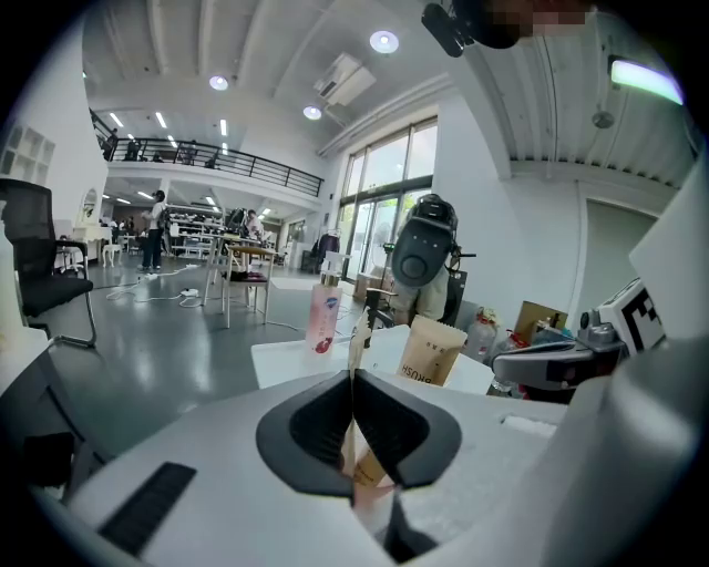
What's the 3D distance pixel (261, 340) to pixel (365, 143) (feet)? A rough figure will do. Digits only.
=> 17
Let me check the distance from pixel (310, 194) to pixel (254, 279). Measure in feet. A rough figure will do. Digits only.
=> 16
What's the depth of pixel (365, 143) in this frame (feet)? A rough figure will do. Digits only.
=> 12
